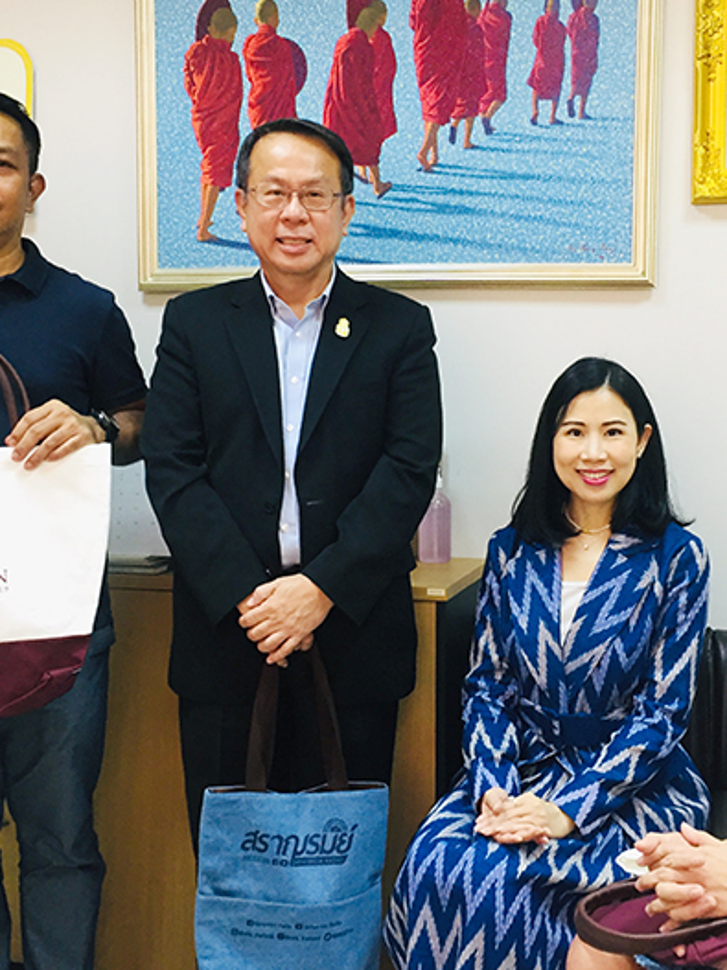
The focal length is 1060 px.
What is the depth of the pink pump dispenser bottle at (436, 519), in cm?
235.9
